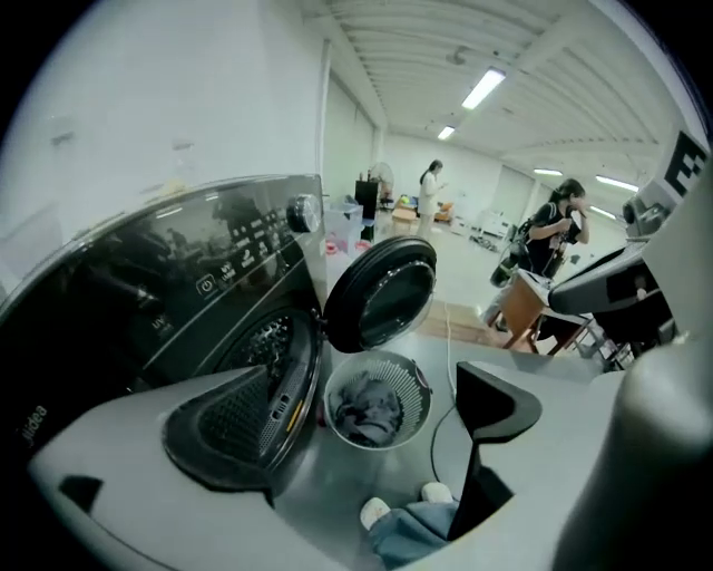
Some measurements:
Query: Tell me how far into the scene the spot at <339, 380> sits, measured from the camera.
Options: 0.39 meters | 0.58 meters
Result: 0.58 meters
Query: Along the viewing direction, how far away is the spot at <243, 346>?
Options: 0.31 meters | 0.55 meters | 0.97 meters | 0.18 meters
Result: 0.18 meters
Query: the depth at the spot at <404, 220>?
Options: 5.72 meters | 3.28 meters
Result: 3.28 meters
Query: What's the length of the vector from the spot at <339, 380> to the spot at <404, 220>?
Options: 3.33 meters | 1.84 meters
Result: 3.33 meters
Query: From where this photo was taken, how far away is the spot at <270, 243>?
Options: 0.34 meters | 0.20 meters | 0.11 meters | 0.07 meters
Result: 0.20 meters
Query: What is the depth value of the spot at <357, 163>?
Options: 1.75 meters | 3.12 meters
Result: 3.12 meters
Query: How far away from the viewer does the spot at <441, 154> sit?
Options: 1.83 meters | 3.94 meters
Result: 3.94 meters
